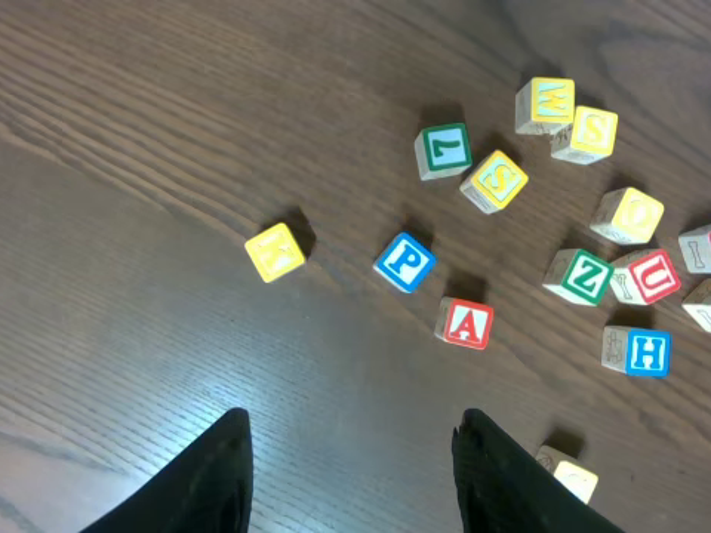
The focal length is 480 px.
what is distance of point 147,96 to the camera
Answer in centimeters. Answer: 34.4 cm
How far does point 406,250 lie from the point of view of this shot, in centimeters? Answer: 32.1 cm
Does point 473,480 lie farther from the camera than point 62,24? Yes or no? Answer: No
Looking at this photo, what's the depth of point 680,486, in centimeters? Answer: 36.0 cm
